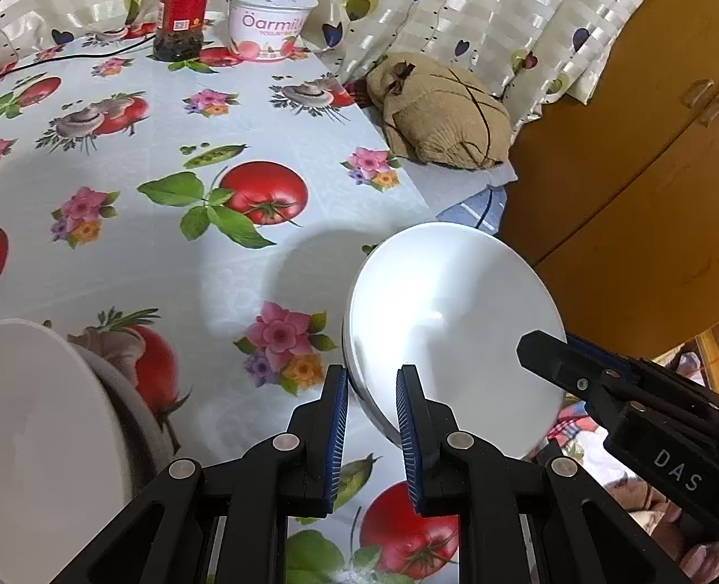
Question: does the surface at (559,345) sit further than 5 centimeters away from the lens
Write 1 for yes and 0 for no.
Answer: 1

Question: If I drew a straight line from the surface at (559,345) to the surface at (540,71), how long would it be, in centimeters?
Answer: 74.4 centimeters or so.

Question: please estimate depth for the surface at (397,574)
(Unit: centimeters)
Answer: The surface at (397,574) sits about 14.5 centimeters away.

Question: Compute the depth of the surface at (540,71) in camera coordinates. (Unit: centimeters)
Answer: Depth: 56.7 centimeters.

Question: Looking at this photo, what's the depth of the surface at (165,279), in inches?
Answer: Around 7.2 inches.

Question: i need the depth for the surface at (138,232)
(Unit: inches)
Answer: Close to 7.5 inches.

